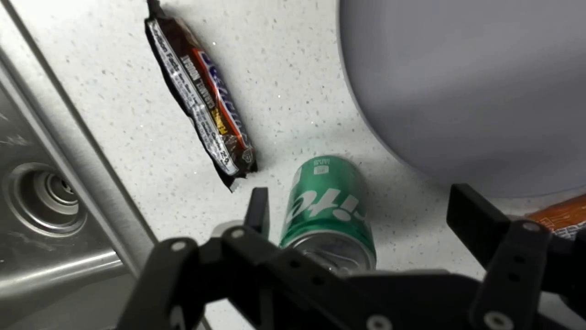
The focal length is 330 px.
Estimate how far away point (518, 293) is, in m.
0.08
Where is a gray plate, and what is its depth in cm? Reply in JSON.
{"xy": [467, 68], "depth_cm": 23.1}
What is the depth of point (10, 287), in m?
0.50
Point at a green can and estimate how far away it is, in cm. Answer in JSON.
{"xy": [326, 227], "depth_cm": 17.5}
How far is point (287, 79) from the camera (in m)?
0.25
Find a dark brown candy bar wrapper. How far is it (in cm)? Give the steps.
Position in the image: (192, 76)
Opposite edges: (178, 102), (221, 77)
Size in pixels = √((221 - 178)² + (102 - 77)²) = 50 px
True size ≈ 3.5 cm
Distance from the camera = focal length × true size / size in pixels = 330 × 3.5 / 50 = 23.1 cm
